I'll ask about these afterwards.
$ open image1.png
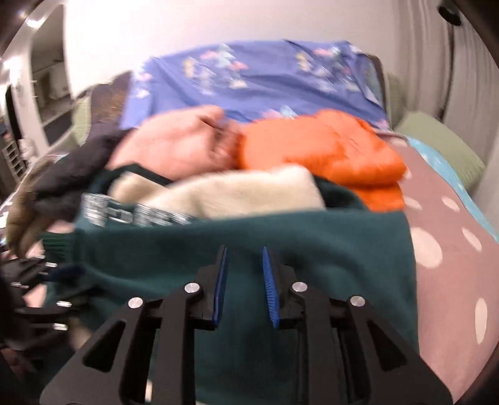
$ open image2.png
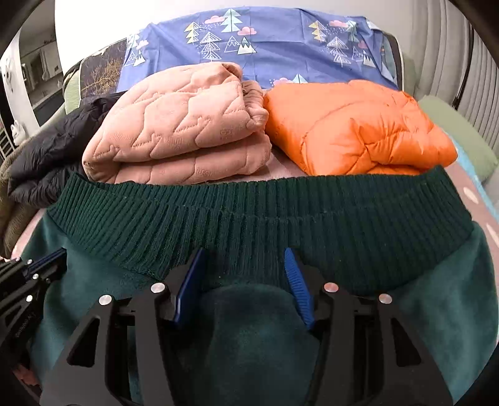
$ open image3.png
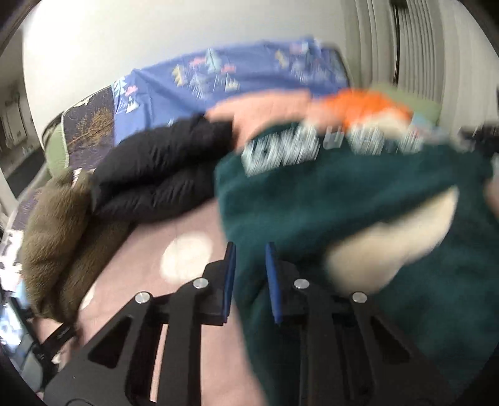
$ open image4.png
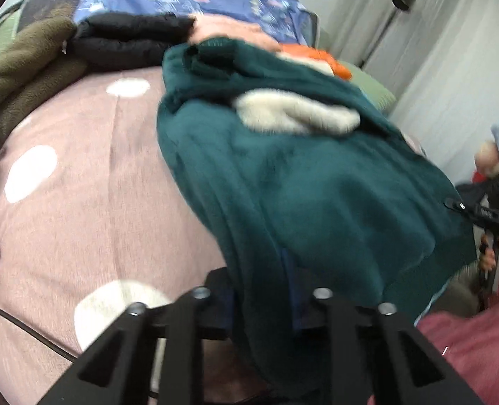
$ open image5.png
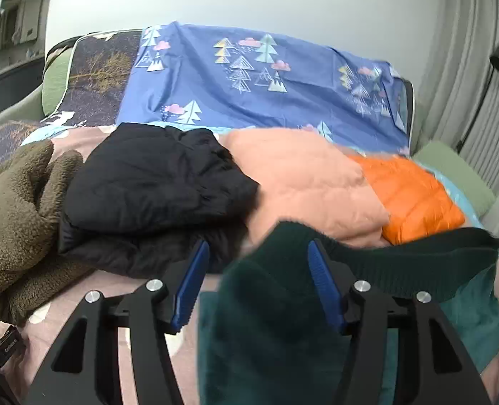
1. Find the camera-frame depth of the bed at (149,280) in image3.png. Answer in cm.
Around 20.1 cm
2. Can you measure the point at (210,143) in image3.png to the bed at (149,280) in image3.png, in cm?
Around 20.9 cm
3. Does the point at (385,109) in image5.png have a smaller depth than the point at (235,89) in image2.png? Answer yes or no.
No
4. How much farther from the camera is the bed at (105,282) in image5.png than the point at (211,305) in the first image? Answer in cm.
14.3 cm
